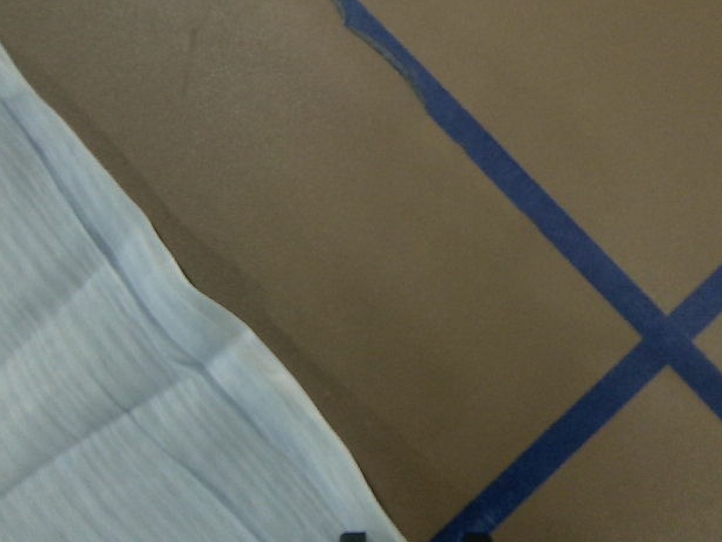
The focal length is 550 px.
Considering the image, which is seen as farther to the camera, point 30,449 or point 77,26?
point 77,26

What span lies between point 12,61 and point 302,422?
0.158 m

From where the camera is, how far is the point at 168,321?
16.7 cm

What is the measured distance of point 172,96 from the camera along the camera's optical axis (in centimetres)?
18.3

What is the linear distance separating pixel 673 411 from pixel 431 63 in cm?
13.1

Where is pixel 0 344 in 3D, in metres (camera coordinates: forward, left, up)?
(0.171, 0.112, -0.023)

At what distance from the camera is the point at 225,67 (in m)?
0.183

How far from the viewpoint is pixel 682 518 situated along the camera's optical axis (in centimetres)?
15.5

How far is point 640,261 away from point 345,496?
0.113 m

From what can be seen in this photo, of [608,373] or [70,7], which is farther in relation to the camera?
[70,7]

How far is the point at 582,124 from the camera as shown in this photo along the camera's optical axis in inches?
6.83

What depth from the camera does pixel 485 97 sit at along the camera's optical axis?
0.579 feet

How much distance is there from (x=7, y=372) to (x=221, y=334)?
0.225 ft

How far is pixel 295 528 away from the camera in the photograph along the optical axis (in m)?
0.159

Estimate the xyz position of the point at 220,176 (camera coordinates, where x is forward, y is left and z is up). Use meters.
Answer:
(0.178, 0.046, 0.031)

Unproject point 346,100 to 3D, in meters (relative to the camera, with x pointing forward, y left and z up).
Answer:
(0.179, 0.005, 0.056)

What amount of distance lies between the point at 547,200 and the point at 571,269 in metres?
0.023

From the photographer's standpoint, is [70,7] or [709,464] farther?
[70,7]

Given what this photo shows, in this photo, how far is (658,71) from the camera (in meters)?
0.175

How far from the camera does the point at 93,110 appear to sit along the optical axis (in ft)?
0.603

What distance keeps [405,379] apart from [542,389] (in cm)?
4.1
